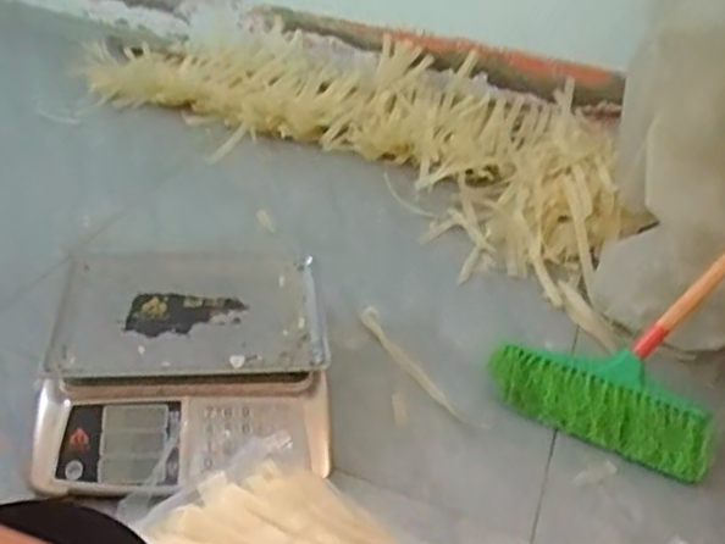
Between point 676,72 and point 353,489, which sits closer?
point 353,489

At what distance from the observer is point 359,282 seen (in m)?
1.31

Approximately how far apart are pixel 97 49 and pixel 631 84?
3.371 feet

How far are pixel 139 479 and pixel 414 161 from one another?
0.90 meters

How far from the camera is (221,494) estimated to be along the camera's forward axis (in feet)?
2.32

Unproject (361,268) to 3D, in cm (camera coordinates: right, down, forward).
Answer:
(-0.1, -0.5, 134.5)

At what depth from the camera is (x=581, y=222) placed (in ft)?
4.50

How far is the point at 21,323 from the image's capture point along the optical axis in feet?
3.91

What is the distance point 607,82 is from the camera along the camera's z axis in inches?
67.39

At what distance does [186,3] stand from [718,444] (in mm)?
1640

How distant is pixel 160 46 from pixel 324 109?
451 millimetres

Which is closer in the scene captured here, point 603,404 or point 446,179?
point 603,404

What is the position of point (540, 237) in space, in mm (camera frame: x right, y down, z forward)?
(318, -62, 1366)

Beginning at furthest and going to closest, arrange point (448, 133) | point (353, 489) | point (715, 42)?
point (448, 133) > point (715, 42) > point (353, 489)

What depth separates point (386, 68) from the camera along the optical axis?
176.7 centimetres

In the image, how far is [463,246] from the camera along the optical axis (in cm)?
136.9

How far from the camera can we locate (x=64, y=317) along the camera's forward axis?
1031 mm

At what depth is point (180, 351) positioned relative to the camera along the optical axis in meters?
0.95

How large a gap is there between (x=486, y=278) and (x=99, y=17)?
4.450ft

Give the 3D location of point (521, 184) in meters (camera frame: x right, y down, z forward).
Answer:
(0.303, -0.166, 1.454)

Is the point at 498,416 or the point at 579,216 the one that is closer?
the point at 498,416

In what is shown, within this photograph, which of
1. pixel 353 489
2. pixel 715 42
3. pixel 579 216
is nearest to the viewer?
pixel 353 489

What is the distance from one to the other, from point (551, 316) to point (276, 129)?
0.69 meters
